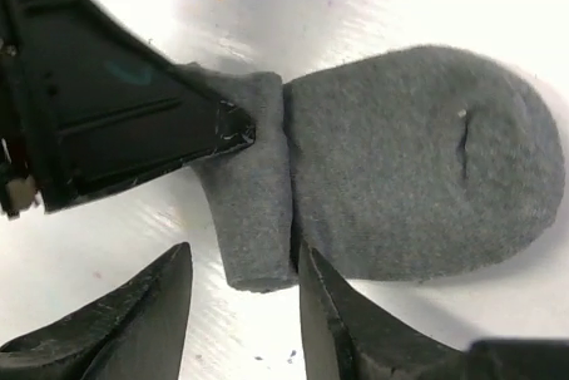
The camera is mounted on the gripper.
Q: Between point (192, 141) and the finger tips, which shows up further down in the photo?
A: the finger tips
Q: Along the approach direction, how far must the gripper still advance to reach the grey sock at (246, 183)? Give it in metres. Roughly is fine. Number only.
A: 0.05
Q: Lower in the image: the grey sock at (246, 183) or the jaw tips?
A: the jaw tips
